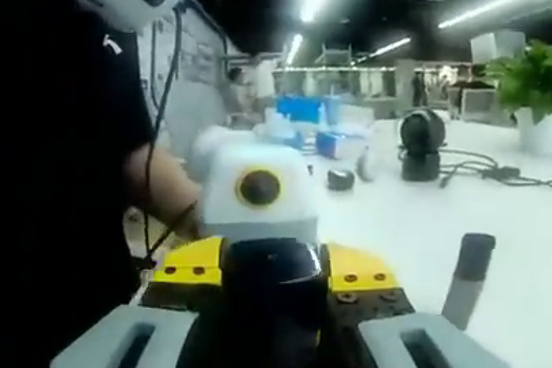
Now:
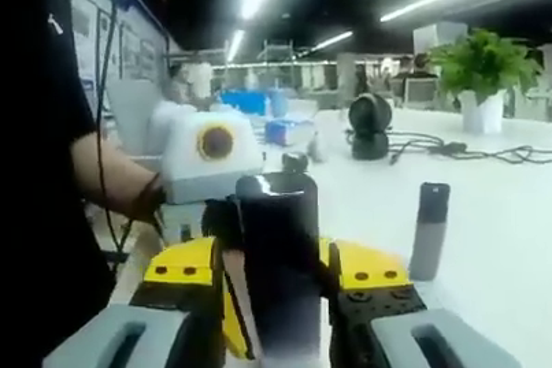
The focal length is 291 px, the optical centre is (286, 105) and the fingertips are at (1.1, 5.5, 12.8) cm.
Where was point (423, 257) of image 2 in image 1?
[457, 310]
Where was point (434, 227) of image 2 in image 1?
[472, 284]
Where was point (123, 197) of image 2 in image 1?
[166, 209]
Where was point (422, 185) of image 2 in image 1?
[464, 235]
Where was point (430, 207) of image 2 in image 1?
[470, 262]
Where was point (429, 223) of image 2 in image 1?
[467, 280]
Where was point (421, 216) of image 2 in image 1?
[459, 271]
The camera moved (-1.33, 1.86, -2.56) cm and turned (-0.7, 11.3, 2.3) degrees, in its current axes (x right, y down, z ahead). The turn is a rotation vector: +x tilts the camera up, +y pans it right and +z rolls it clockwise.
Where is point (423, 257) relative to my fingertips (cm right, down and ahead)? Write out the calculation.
Same point in image 1: (457, 310)
Lens distortion: too large to triangulate
Depth by eye ≈ 18.4 cm
Right of the camera ≈ 10.6 cm
Down from the camera ≈ 11.9 cm
From the fingertips = (right, down, depth) - fingertips = (10.6, 11.9, 18.4) - (1.1, 5.5, 12.8) = (9.5, 6.4, 5.6) cm
Would the fingertips close on that exact spot? no
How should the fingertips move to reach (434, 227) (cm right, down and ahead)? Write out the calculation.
Same point in image 1: (472, 284)
Lens distortion: too large to triangulate
Depth by eye ≈ 18.0 cm
Right of the camera ≈ 10.9 cm
Down from the camera ≈ 9.0 cm
From the fingertips = (right, down, depth) - fingertips = (10.9, 9.0, 18.0) - (1.1, 5.5, 12.8) = (9.8, 3.5, 5.2) cm
Would the fingertips close on that exact spot? no
